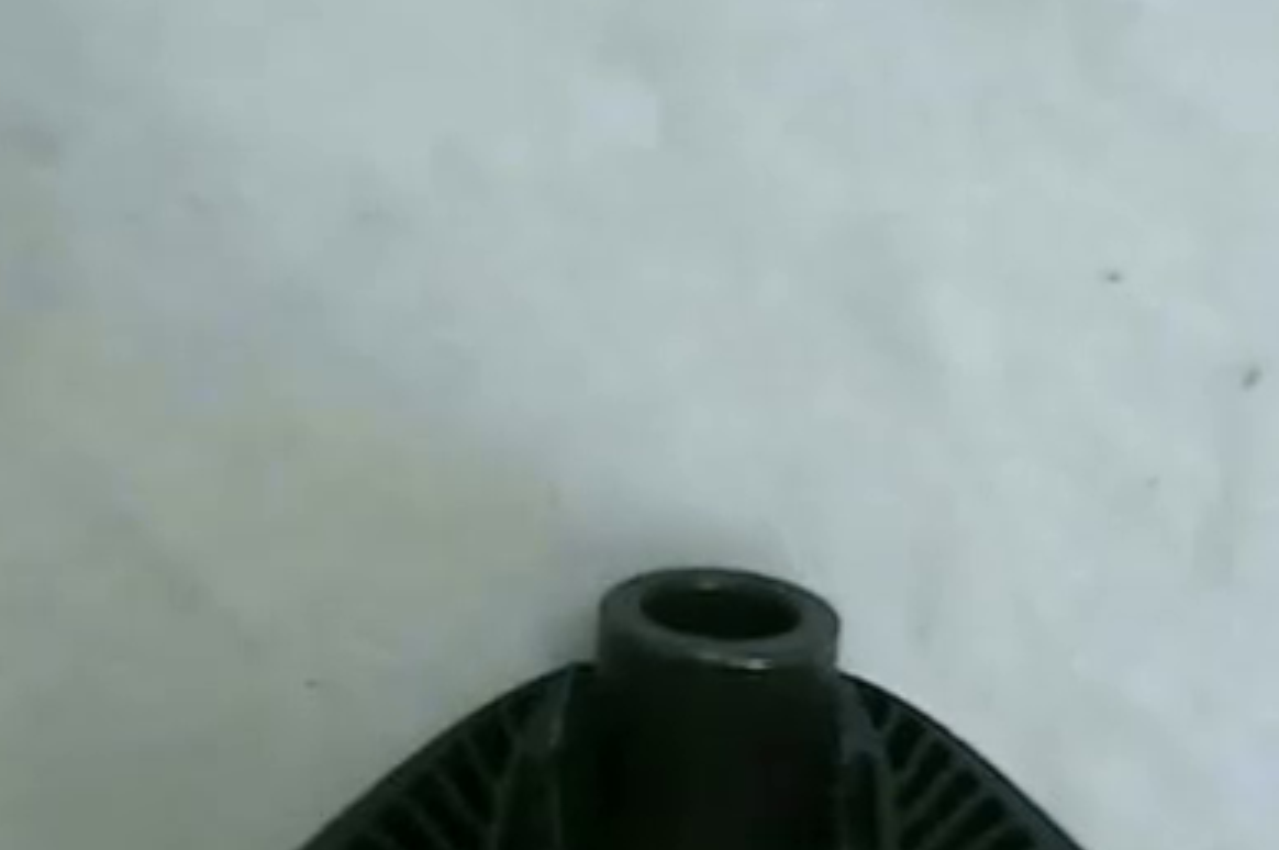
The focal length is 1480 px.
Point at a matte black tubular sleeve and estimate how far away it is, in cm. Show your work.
Position in the image: (707, 848)
Opposite edges: (580, 803), (820, 824)
Size in pixels = √((820 - 580)² + (824 - 803)²) = 241 px
Physical size ≈ 2.0 cm
Distance = focal length · physical size / size in pixels = 1480 · 2.0 / 241 = 12.3 cm
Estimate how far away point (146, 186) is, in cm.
11.8
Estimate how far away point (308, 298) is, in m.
0.120
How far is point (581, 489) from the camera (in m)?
0.125
